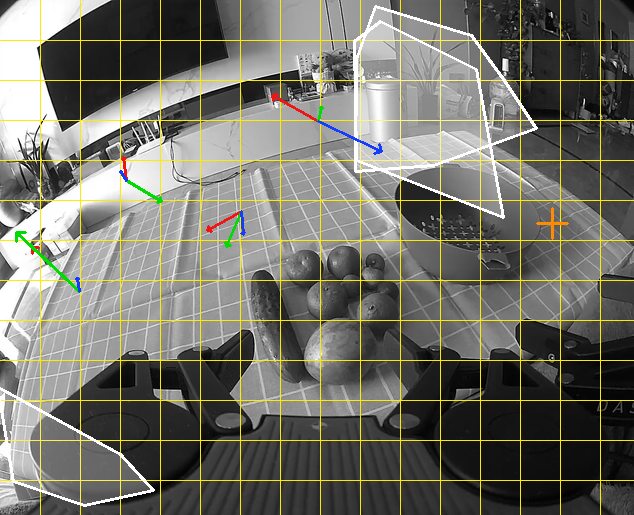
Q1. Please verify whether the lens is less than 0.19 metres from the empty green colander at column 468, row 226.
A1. no

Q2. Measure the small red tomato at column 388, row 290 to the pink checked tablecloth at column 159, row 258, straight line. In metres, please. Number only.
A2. 0.4

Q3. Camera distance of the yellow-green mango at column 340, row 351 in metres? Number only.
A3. 0.2

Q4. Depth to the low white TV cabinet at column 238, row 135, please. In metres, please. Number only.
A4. 1.6

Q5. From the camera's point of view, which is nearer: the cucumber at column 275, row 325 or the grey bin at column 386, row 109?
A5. cucumber

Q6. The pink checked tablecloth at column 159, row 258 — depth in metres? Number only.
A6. 0.5

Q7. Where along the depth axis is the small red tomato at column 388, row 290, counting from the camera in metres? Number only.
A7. 0.3

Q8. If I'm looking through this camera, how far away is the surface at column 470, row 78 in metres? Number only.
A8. 1.9

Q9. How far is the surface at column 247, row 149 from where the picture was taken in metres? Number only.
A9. 1.7

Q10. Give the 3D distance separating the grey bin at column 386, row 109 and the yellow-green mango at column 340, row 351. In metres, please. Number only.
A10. 1.6

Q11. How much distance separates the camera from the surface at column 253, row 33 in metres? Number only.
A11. 1.4

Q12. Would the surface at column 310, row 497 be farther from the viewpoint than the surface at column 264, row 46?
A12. no

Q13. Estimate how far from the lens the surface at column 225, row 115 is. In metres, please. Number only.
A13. 1.6

